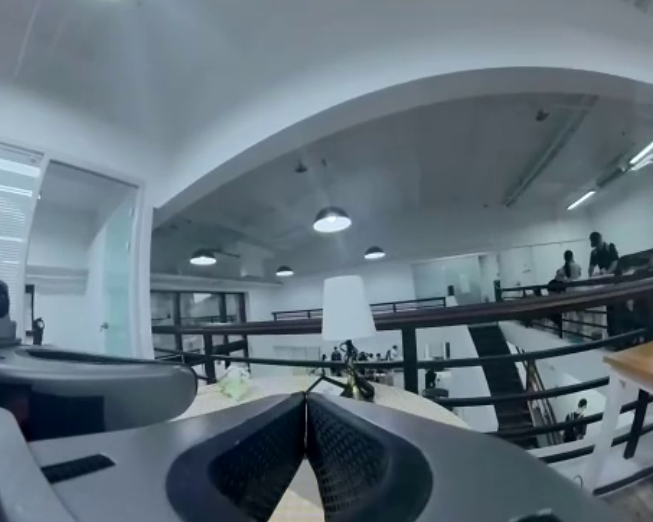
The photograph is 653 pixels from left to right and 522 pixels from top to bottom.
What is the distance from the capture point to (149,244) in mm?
1660

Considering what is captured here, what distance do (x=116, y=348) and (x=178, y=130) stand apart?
2394 mm

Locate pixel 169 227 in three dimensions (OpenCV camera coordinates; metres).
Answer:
(-3.285, -0.798, 3.979)

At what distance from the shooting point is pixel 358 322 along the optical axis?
58.7 centimetres

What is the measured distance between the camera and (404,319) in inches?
34.53

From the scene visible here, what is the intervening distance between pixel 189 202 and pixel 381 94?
177.2 centimetres

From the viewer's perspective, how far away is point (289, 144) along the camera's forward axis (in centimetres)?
138.1

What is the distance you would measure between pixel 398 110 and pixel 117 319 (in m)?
2.775

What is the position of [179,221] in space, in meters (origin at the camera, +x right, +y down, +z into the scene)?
(-3.076, -0.913, 4.058)

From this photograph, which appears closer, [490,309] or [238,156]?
[490,309]

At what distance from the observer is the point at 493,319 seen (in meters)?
0.738

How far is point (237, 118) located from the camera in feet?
4.976

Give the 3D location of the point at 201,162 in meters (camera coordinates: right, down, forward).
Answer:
(-1.018, -0.848, 1.600)

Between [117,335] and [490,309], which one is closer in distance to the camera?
[490,309]

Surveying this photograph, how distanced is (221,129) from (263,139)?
63.1 centimetres

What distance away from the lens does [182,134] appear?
196.1 centimetres

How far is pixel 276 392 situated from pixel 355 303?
393 millimetres

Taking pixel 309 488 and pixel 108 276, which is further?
pixel 108 276

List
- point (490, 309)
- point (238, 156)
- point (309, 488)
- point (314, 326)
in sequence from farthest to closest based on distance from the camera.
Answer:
1. point (238, 156)
2. point (314, 326)
3. point (490, 309)
4. point (309, 488)

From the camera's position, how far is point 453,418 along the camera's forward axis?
40.6 cm

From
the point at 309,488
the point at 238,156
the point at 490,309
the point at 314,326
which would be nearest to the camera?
the point at 309,488

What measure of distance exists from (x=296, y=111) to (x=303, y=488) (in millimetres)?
1634

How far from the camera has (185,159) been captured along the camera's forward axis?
1.763 metres
